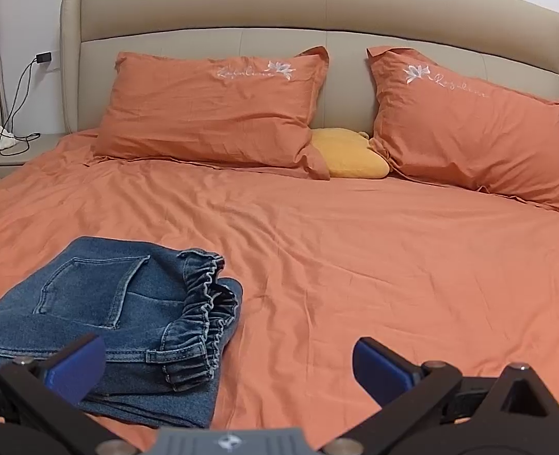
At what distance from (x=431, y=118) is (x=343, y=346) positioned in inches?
28.34

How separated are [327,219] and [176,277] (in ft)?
1.256

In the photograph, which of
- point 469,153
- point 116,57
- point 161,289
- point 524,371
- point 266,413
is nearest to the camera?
point 524,371

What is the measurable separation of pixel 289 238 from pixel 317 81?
56.9cm

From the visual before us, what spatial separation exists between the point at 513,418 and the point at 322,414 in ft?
1.075

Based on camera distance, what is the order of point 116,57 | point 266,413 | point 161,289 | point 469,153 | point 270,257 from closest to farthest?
point 266,413
point 161,289
point 270,257
point 469,153
point 116,57

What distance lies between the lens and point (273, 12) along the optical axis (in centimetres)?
105.6

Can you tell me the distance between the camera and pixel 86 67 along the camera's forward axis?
45.59 inches

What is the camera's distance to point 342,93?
107.9 cm

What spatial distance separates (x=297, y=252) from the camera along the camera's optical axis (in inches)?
24.50

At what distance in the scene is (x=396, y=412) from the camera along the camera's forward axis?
0.226 feet

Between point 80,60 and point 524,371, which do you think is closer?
point 524,371

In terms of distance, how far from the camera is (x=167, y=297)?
41.0 centimetres

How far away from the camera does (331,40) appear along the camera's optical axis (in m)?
1.056

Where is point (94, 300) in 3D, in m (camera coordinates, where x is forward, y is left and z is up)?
(0.395, 0.212, -0.083)

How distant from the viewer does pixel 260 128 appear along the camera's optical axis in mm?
934

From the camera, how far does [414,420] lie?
6.6 cm

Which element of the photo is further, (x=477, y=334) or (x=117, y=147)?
(x=117, y=147)

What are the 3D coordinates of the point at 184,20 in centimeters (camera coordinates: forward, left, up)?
(109.5, 29.2, 68.8)

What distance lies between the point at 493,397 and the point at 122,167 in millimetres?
1012

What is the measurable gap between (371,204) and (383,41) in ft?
1.908

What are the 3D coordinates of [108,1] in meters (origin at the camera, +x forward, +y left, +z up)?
(1.075, 0.576, 0.813)

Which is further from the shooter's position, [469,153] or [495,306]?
[469,153]
